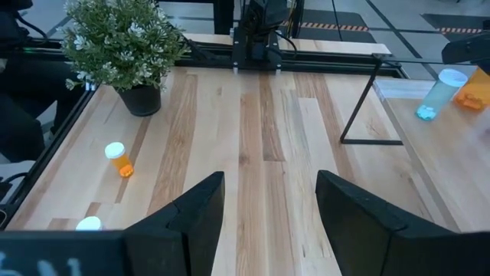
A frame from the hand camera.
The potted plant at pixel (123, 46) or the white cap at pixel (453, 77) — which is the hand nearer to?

the white cap

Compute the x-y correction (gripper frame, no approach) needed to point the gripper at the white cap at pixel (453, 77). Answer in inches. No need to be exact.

right: 9 inches and up: 1 inch

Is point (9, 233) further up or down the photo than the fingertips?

down

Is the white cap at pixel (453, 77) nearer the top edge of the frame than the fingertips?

yes

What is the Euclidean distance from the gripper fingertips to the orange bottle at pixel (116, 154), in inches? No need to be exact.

approx. 13 inches

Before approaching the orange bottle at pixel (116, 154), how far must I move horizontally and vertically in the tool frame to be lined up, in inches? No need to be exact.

left: 8 inches and down: 4 inches

